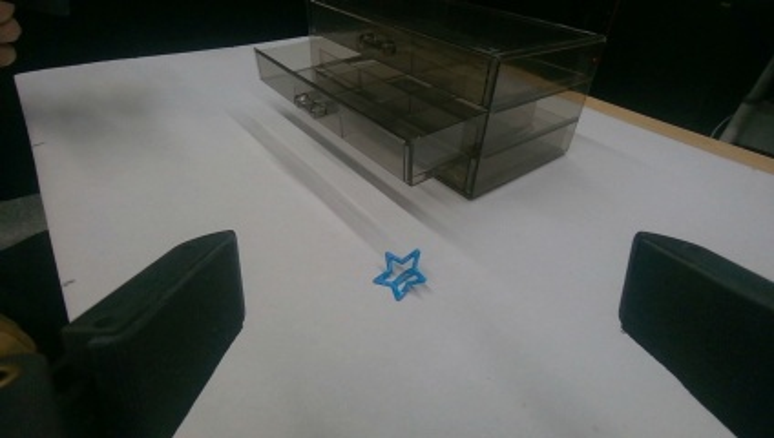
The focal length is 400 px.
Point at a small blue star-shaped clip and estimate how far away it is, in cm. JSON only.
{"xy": [398, 278], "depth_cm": 23.2}
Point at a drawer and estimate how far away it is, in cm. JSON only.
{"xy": [398, 117], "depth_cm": 32.8}
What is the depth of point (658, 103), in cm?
166.6
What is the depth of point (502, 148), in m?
0.29
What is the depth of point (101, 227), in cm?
25.5
